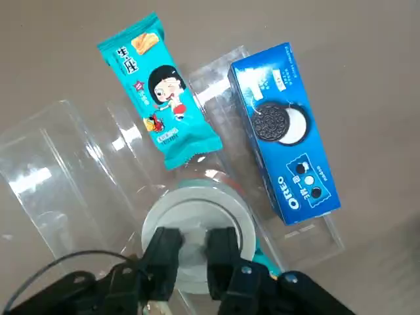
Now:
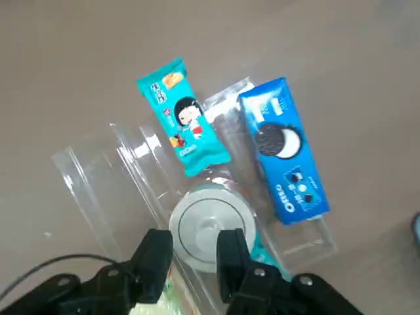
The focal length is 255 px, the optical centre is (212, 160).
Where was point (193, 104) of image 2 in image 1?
[172, 75]
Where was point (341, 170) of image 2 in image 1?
[349, 157]
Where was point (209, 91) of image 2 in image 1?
[194, 64]
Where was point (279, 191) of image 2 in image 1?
[281, 184]
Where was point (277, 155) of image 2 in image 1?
[279, 140]
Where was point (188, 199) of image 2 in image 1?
[165, 200]
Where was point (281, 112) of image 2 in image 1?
[284, 87]
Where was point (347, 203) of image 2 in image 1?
[355, 195]
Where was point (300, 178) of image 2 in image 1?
[307, 168]
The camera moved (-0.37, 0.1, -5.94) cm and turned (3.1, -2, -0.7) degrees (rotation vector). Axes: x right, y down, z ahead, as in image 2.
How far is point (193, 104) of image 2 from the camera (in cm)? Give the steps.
In image 1: (172, 75)
Lens distortion: small
Corrected for the turn = (172, 75) rotated by (-3.1, 2, 0.7) degrees = (183, 90)
Disparity in y = 90 - 104 = -14 px
Pixels from centre = 90 - 160 = -70 px
Depth = (focal length * move down - pixels from centre * move ahead) / disparity = (255 * 0.1 - (-70) * (-5.94)) / (-14) = (25.5 - 415.8) / (-14) = -390.3 / (-14) = 27.9 cm
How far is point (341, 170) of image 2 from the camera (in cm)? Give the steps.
In image 1: (349, 157)
Lens distortion: small
Corrected for the turn = (349, 157) rotated by (-3.1, 2, 0.7) degrees = (361, 173)
Disparity in x = 361 - 341 = 20 px
Pixels from centre = 361 - 212 = 149 px
Depth = (focal length * move right - pixels from centre * move ahead) / disparity = (255 * (-0.37) - 149 * (-5.94)) / 20 = (-94.35 - (-885.06)) / 20 = 790.71 / 20 = 39.5 cm
